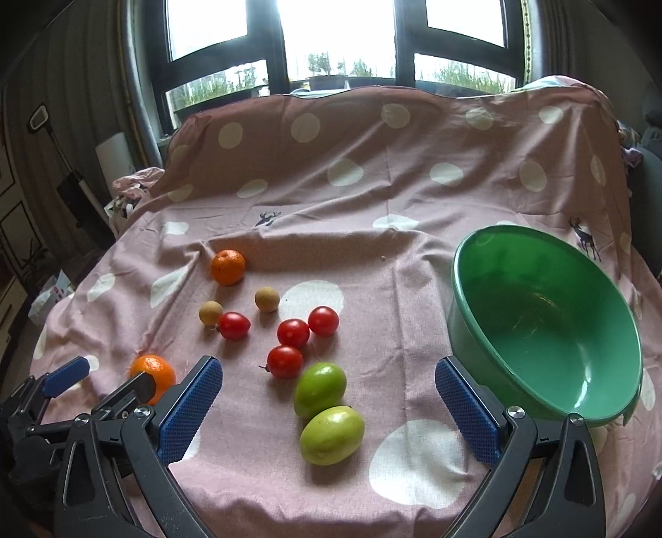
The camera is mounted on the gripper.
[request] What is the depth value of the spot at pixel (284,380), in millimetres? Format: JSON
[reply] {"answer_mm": 202}
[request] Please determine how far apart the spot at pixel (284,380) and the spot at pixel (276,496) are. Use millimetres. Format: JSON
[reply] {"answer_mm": 101}
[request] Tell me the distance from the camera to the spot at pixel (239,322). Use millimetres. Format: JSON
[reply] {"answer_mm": 231}
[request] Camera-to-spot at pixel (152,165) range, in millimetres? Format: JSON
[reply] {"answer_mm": 895}
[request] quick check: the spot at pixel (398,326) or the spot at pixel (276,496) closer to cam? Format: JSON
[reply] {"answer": "spot at pixel (276,496)"}
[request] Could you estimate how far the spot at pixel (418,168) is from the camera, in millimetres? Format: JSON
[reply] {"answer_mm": 437}
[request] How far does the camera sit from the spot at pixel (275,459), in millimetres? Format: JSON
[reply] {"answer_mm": 151}
